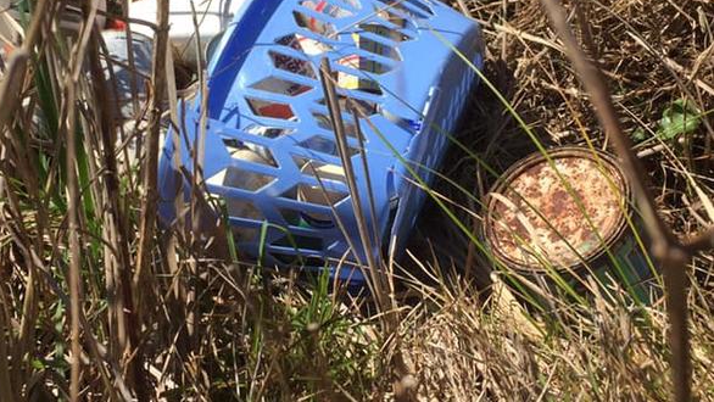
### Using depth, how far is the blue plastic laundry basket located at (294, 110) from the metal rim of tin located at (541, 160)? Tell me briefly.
Straight line: 1.0 feet.

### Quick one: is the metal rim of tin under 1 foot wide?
yes

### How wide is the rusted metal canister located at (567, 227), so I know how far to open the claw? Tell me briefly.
Probably around 0.6 feet.

